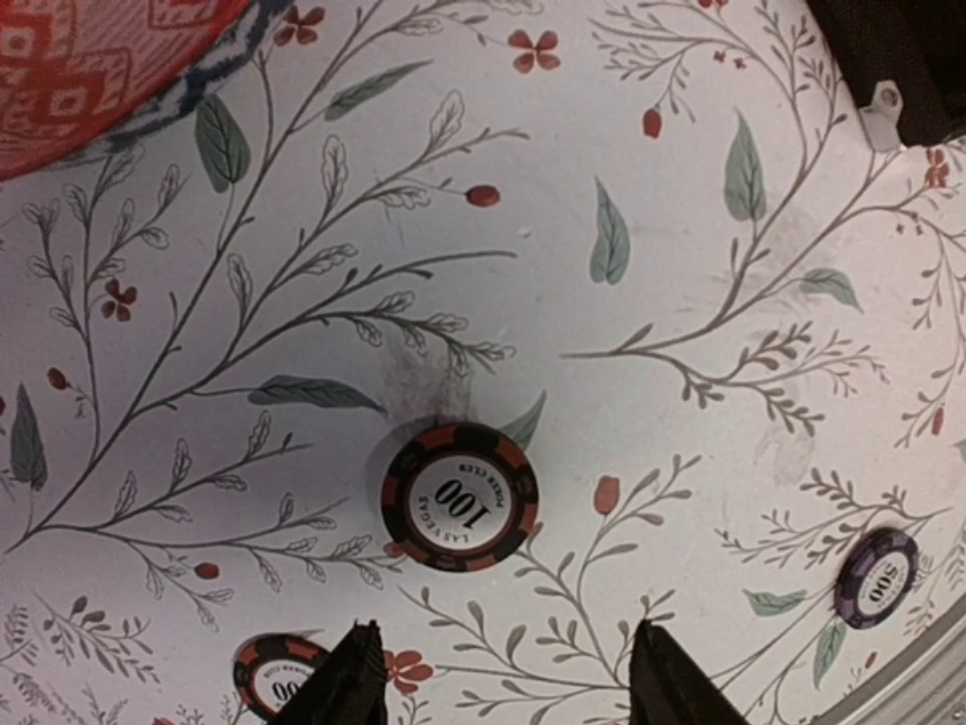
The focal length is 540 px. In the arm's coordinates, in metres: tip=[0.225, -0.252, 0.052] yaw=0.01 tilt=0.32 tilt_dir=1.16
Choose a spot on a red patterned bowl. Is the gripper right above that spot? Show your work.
Red patterned bowl: at (80, 59)
Spot straight below the gripper: (485, 550)
Gap right in the image ≈ -0.108 m
Gap up in the image ≈ 0.134 m
Image right, in the arm's axes = (cos(yaw), sin(yaw)) = (cos(0.01), sin(0.01)) = (1.000, 0.010)
Image up, in the arm's axes = (-sin(yaw), cos(yaw)) = (-0.010, 1.000)
Move = gap right × image right + gap up × image up = -0.108 × (1.000, 0.010) + 0.134 × (-0.010, 1.000) = (-0.109, 0.133) m
Target = tip + move = (0.225, -0.252) + (-0.109, 0.133) = (0.116, -0.119) m
Length of the move = √((-0.109)² + 0.133²) = 0.172 m
Lined up (within 0.02 m)? 0.172 ≥ 0.02, so no
